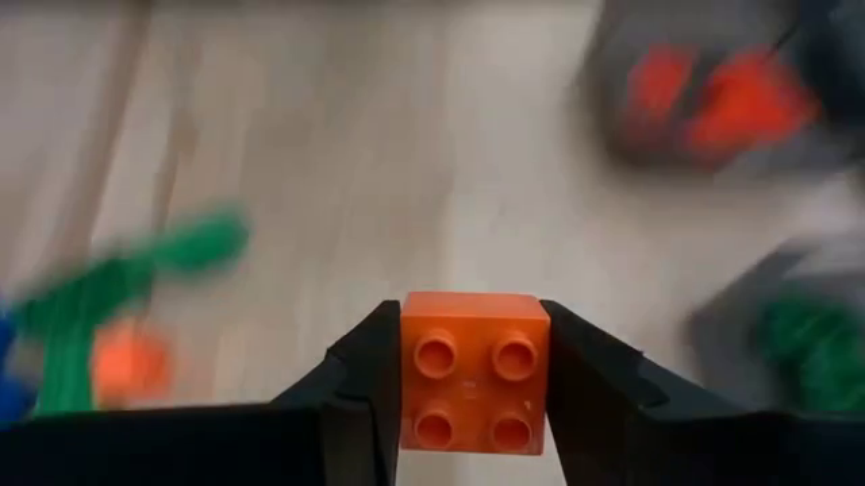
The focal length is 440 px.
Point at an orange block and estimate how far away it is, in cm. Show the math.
Position in the image: (476, 335)
Endpoints: (471, 451), (476, 293)
Span in the image = √((476 - 471)² + (451 - 293)²) = 158 px
Real span ≈ 3.4 cm
Depth = focal length × real span / span in the image = 440 × 3.4 / 158 = 9.5 cm
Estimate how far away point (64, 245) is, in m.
0.28
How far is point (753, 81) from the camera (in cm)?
32.0
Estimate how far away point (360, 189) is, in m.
0.30
